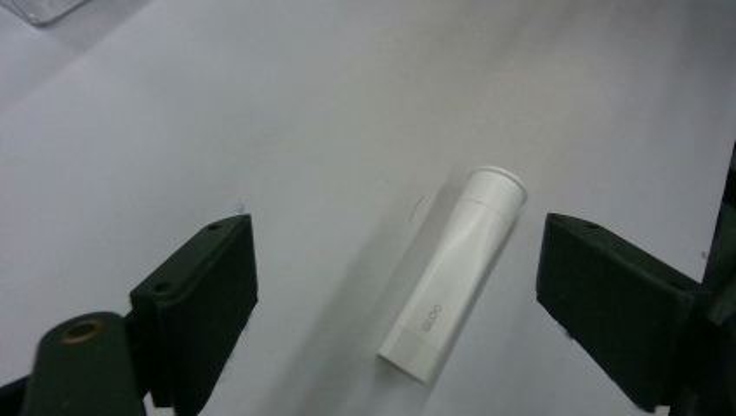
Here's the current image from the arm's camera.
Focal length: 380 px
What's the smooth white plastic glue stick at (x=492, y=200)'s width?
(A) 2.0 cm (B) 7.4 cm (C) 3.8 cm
(A) 2.0 cm
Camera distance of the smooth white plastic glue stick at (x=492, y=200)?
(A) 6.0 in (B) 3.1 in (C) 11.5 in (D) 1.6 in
(A) 6.0 in
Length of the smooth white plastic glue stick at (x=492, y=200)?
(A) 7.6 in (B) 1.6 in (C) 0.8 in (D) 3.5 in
(D) 3.5 in
